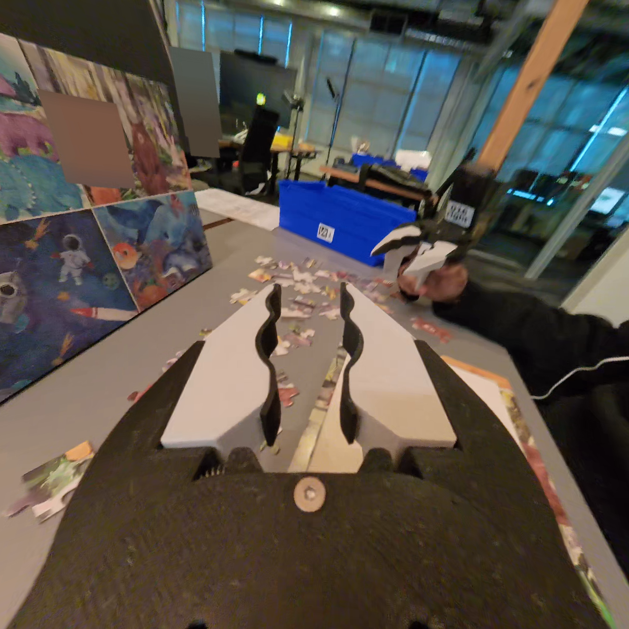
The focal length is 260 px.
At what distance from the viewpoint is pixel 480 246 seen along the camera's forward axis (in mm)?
4215

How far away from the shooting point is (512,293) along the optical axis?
425mm

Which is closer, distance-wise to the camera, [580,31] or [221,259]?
[221,259]

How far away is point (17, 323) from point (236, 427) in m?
0.234

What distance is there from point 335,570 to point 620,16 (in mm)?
4661

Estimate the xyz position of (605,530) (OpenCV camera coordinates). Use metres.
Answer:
(0.226, 0.168, 0.205)

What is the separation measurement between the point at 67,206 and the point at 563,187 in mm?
5953

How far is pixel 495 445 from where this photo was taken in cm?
6.3

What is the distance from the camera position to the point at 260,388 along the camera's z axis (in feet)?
0.250

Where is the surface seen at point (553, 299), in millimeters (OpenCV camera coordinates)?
(2664, -166, 2938)

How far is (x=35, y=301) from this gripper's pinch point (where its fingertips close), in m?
0.218

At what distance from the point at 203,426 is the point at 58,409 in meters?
0.207

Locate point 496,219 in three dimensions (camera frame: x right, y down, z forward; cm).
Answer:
(325.2, -171.0, 472.4)

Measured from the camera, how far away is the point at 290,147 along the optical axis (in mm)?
3687

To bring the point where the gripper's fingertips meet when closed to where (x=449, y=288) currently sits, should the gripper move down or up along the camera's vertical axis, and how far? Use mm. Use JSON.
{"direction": "up", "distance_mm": 26}

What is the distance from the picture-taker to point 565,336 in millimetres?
383

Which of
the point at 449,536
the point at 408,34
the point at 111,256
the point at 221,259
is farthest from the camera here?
the point at 408,34

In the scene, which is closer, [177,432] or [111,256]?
[177,432]

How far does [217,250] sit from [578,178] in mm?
5783

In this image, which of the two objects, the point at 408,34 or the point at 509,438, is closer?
the point at 509,438

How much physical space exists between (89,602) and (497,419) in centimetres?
8.7

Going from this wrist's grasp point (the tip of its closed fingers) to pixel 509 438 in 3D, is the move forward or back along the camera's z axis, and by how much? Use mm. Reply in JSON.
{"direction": "back", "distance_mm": 89}

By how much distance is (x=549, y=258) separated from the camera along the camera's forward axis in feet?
10.757

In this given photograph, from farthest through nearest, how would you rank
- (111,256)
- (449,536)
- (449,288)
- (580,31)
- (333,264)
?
(580,31) > (333,264) > (449,288) > (111,256) > (449,536)

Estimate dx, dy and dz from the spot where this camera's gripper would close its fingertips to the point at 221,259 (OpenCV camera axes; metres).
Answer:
(-0.157, -0.078, 0.293)

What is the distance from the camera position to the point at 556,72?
12.355ft

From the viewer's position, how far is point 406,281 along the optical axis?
41.2 centimetres
